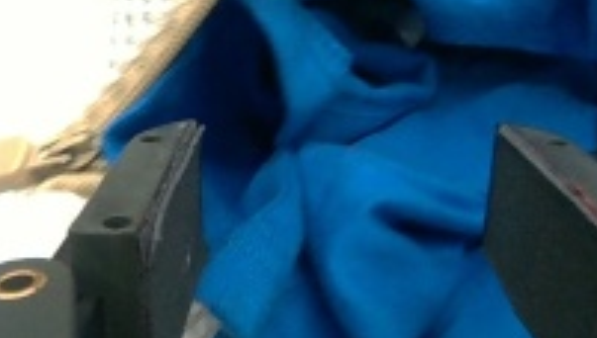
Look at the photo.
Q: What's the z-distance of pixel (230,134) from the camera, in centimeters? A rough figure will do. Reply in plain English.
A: It's about 19 centimeters away.
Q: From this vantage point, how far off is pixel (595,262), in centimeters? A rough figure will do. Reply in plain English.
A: Estimated at 7 centimeters.
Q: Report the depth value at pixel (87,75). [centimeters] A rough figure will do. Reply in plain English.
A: 22 centimeters from the camera.
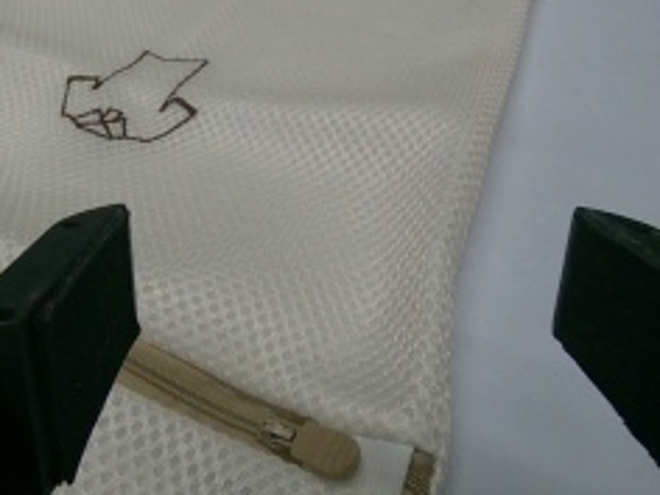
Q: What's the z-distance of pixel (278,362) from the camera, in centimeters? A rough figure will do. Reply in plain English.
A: It's about 17 centimeters away.
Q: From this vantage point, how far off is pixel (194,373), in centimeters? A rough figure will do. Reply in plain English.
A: Estimated at 16 centimeters.
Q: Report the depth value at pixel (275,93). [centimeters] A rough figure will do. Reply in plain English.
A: 26 centimeters from the camera.
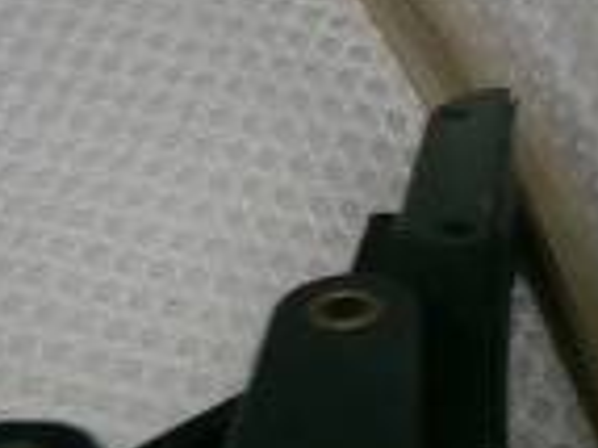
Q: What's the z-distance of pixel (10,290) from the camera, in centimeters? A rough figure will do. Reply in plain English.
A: It's about 11 centimeters away.
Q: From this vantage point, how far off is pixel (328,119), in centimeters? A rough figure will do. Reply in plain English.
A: Estimated at 12 centimeters.
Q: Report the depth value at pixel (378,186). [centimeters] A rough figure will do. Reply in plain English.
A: 11 centimeters from the camera.
